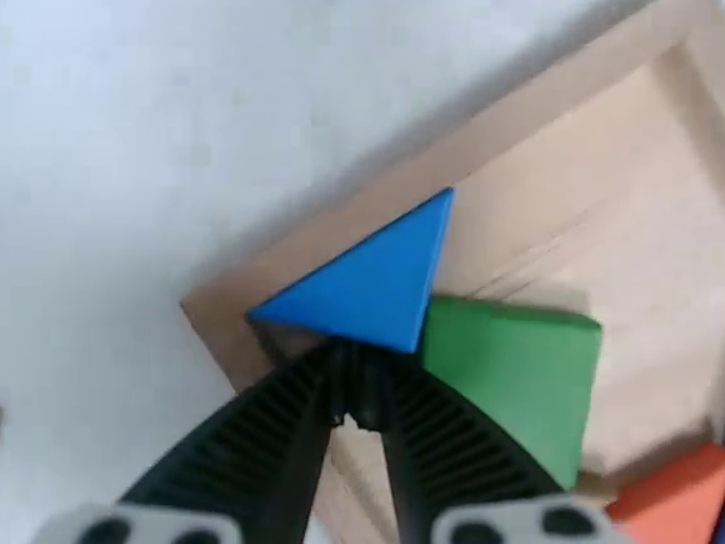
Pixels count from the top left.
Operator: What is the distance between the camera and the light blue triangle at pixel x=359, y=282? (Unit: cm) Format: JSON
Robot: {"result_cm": 11.5}
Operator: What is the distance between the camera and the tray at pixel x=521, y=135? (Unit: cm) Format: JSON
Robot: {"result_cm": 11.1}
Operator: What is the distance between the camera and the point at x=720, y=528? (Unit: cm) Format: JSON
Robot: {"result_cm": 12.9}
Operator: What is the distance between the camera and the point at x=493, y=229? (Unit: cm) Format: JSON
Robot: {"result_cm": 12.0}
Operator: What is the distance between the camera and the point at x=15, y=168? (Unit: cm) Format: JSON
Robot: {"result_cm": 11.9}
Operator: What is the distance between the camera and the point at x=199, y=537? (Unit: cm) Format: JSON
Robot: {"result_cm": 7.3}
